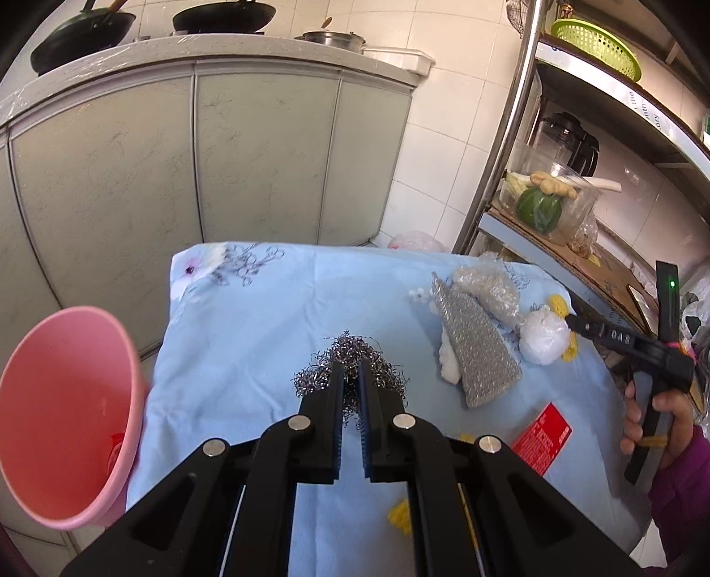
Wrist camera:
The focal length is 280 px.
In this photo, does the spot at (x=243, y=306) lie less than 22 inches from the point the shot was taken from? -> Yes.
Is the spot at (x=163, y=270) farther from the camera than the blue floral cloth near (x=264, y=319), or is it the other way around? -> The spot at (x=163, y=270).
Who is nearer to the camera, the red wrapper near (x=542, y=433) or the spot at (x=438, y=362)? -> The red wrapper near (x=542, y=433).
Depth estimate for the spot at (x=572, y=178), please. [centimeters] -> 41.9 centimeters.
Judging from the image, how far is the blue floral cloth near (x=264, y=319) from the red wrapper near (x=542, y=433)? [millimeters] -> 261 millimeters.
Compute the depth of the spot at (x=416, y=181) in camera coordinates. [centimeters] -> 100.2 centimeters.
